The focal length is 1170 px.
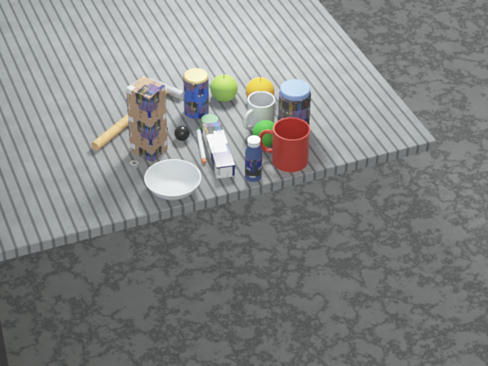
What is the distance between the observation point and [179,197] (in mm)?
2797

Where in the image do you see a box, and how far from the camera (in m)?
(147, 118), 2.862 m

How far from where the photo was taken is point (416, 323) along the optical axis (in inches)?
143.71

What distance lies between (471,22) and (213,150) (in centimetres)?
236.2

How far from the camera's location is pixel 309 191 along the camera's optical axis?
4.119 meters

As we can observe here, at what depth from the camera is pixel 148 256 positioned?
3.862 m

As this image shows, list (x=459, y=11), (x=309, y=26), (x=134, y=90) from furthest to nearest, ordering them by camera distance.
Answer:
(x=459, y=11), (x=309, y=26), (x=134, y=90)

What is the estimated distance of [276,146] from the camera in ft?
9.490

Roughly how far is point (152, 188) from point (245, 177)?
0.769ft

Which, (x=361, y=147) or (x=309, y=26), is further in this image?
(x=309, y=26)

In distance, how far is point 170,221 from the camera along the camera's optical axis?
399.3cm

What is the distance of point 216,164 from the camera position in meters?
2.884

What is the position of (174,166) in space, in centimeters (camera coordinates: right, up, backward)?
(-17.2, 4.0, -289.4)

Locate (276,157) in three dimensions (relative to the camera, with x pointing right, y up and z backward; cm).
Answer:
(8.1, 6.3, -291.4)

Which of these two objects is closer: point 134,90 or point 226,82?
point 134,90

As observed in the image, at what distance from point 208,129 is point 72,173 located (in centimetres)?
36.4

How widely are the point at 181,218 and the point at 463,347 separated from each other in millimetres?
1052

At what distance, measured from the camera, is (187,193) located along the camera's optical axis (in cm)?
279.7

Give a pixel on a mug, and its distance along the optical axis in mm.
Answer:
(289, 144), 2865 mm
